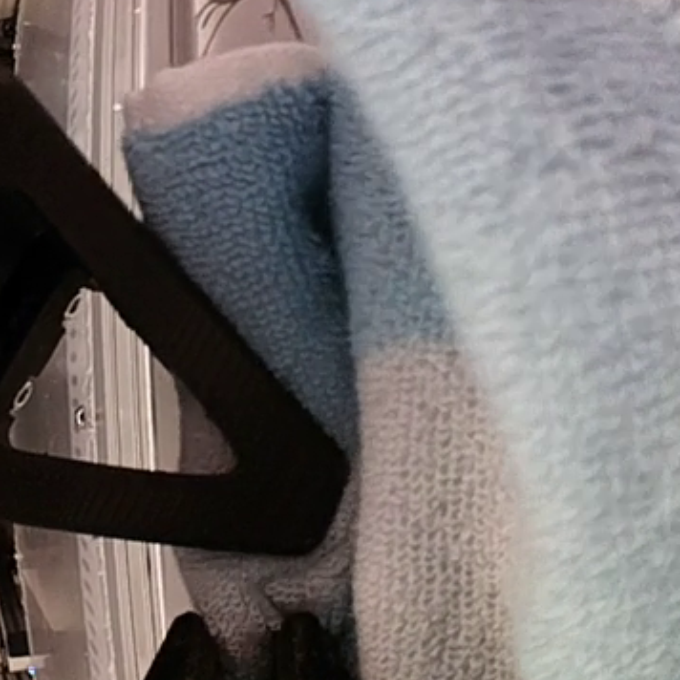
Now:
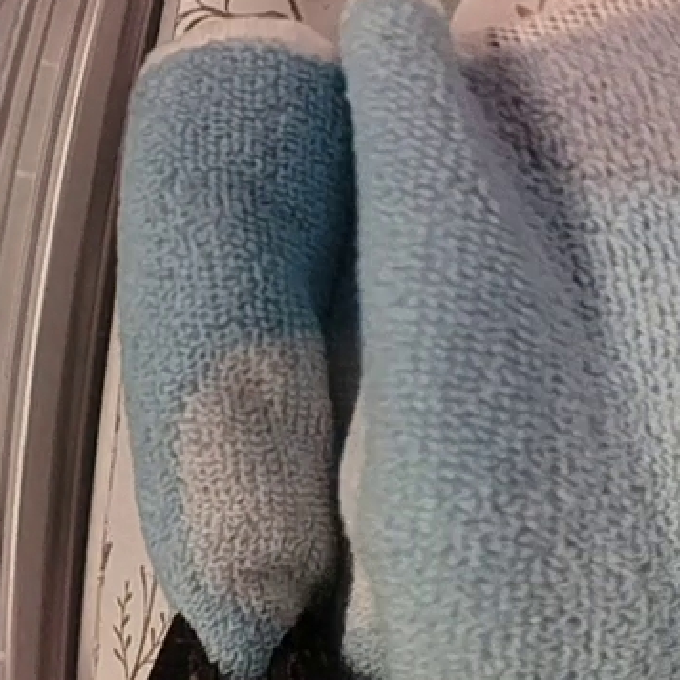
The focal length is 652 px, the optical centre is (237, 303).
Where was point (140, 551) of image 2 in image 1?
hidden
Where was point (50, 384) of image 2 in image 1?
[168, 390]
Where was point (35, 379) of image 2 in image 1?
[153, 387]
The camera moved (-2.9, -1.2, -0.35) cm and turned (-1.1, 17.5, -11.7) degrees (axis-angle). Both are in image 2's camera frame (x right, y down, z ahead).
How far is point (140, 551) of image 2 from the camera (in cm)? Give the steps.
In image 1: hidden, so can't triangulate
Depth by eye: about 13.8 cm
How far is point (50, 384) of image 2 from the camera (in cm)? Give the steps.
In image 1: (168, 390)
Lens distortion: small
Corrected for the turn = (168, 390) rotated by (1.1, -17.5, 11.7) degrees = (-62, 346)
Parallax in x = -62 - 50 = -112 px
Pixels from centre = -62 - 237 = -299 px
Depth = (focal length * move right - pixels from centre * move ahead) / parallax = (652 * (-2.9) - (-299) * (-0.35)) / (-112) = (-1890.8 - 104.65) / (-112) = -1995.45 / (-112) = 17.8 cm
